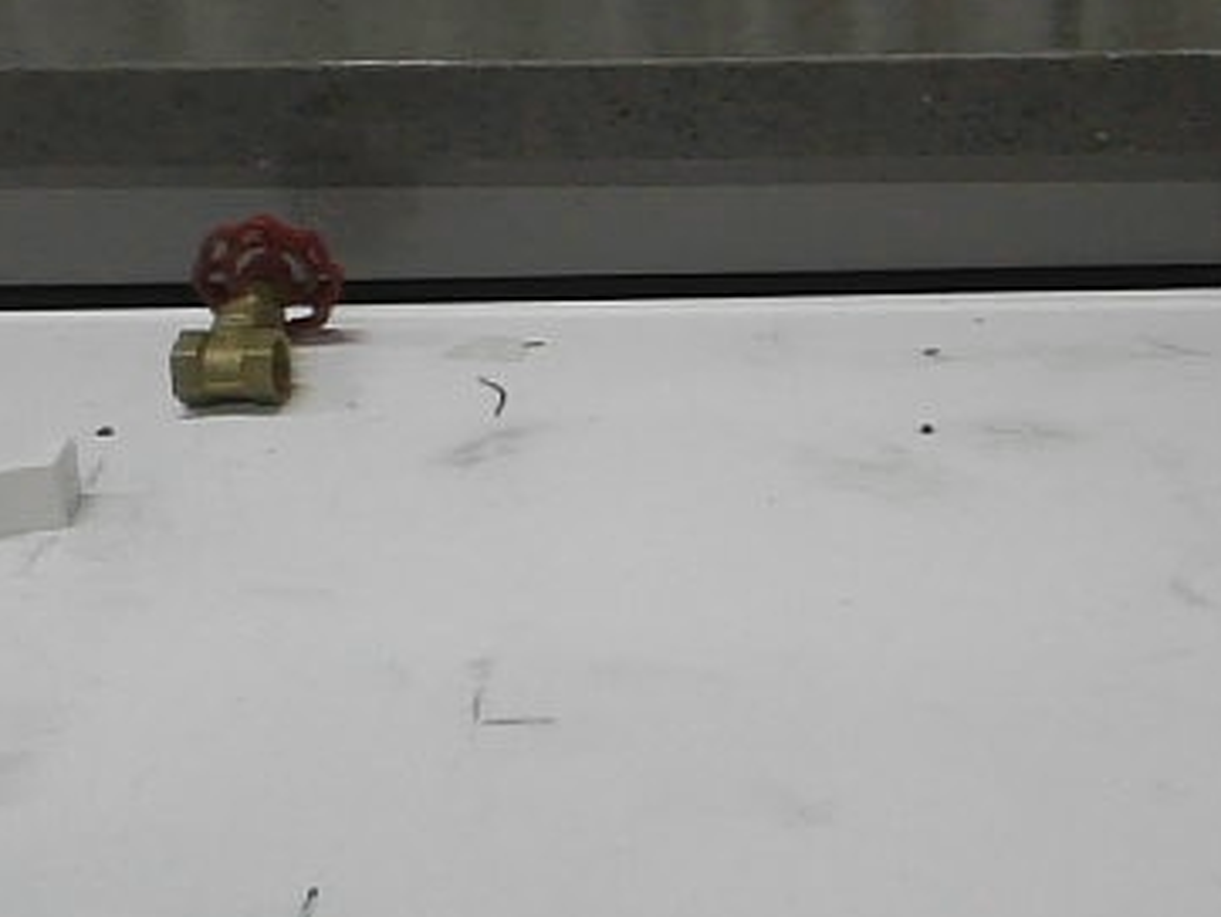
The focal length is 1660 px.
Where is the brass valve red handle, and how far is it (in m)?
(258, 269), 0.600 m
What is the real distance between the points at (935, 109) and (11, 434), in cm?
34.2
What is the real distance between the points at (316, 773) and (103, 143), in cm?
34.4
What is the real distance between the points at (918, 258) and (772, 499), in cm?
19.1
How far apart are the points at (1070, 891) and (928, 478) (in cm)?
18.9
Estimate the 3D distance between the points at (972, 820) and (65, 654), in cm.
24.1
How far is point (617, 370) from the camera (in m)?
0.60
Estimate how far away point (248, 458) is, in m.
0.54
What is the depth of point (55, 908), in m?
0.34
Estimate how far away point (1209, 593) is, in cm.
45.2
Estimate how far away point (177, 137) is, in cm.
62.8
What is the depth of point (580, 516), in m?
0.50
